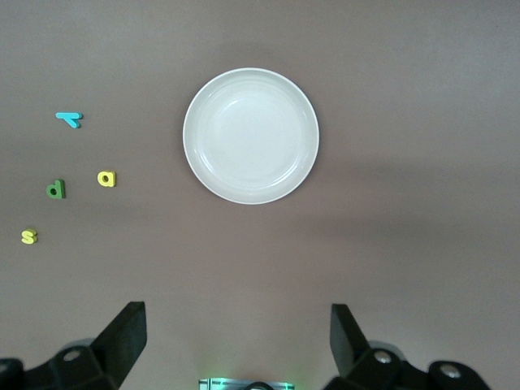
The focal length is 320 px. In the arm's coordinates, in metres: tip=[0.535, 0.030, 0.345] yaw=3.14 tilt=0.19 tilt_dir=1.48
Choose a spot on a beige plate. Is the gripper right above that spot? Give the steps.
Beige plate: pixel (250, 136)
Going straight down, the gripper lands at: (256, 169)
Offset right in the image ≈ -0.007 m
Offset up in the image ≈ 0.051 m
Image right, in the arm's axes = (cos(yaw), sin(yaw)) = (cos(3.14), sin(3.14)) = (-1.000, 0.002)
Image up, in the arm's axes = (-sin(yaw), cos(yaw)) = (-0.002, -1.000)
Move = offset right × image right + offset up × image up = -0.007 × (-1.000, 0.002) + 0.051 × (-0.002, -1.000) = (0.007, -0.051) m
Goal = tip + move = (0.535, 0.030) + (0.007, -0.051) = (0.542, -0.021) m
Distance to move = √(0.007² + (-0.051)²) = 0.051 m
Lined up (within 0.02 m)? 0.051 ≥ 0.02, so no
